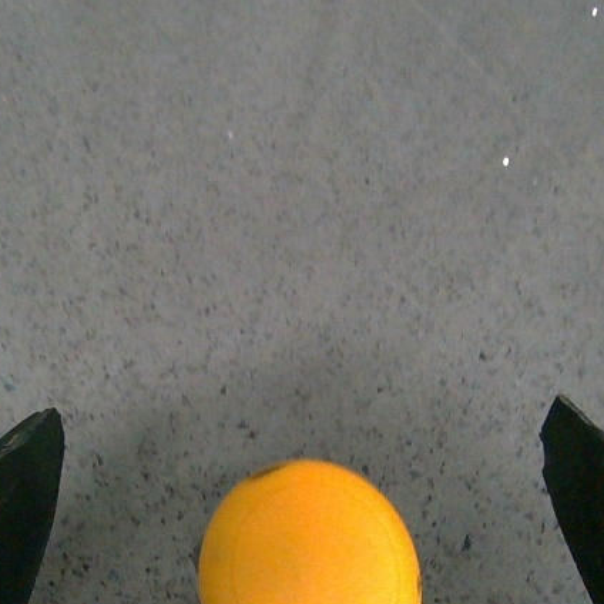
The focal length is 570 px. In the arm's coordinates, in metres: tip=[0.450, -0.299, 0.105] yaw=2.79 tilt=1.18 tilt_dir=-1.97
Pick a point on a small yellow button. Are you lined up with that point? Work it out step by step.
Small yellow button: pixel (309, 547)
Spot straight below the gripper: (231, 541)
Gap right in the image ≈ 0.003 m
Gap up in the image ≈ -0.021 m
Image right, in the arm's axes = (cos(yaw), sin(yaw)) = (cos(2.79), sin(2.79)) = (-0.939, 0.344)
Image up, in the arm's axes = (-sin(yaw), cos(yaw)) = (-0.344, -0.939)
Move = gap right × image right + gap up × image up = 0.003 × (-0.939, 0.344) + (-0.021) × (-0.344, -0.939) = (0.004, 0.021) m
New position = tip + move = (0.450, -0.299) + (0.004, 0.021) = (0.454, -0.278) m
Length of the move = √(0.004² + 0.021²) = 0.021 m
Lined up (within 0.02 m)? 0.021 ≥ 0.02, so no
